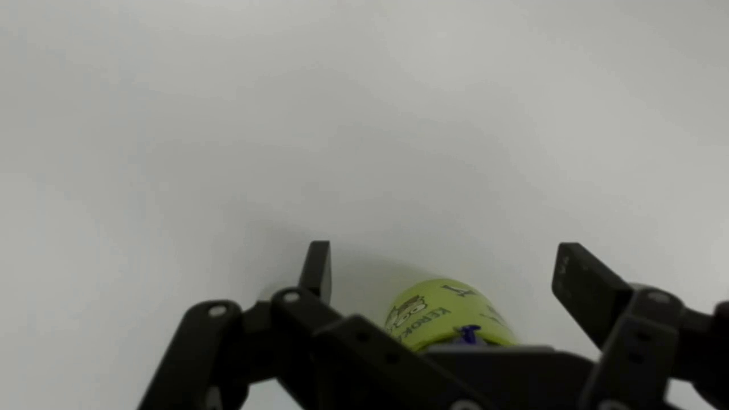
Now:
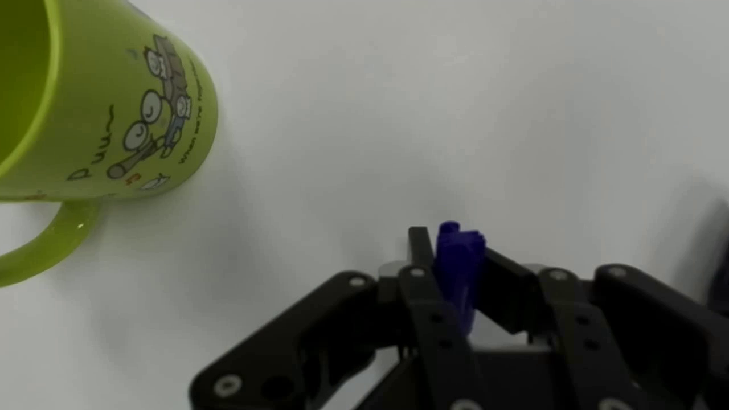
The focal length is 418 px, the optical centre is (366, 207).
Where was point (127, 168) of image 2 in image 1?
out of view
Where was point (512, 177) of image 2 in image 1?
hidden
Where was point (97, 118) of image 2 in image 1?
out of view
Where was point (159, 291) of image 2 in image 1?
out of view
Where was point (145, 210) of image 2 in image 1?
out of view
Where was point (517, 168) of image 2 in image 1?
hidden
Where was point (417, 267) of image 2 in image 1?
on the gripper
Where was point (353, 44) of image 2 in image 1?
[495, 272]
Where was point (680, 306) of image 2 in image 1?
on the gripper
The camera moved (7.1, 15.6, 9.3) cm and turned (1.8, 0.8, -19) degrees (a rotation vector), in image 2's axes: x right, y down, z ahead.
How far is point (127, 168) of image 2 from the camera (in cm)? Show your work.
In image 1: out of view, so can't triangulate
Estimated depth ≈ 15.5 cm
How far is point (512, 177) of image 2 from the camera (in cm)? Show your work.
In image 1: hidden, so can't triangulate
Estimated depth ≈ 19.2 cm
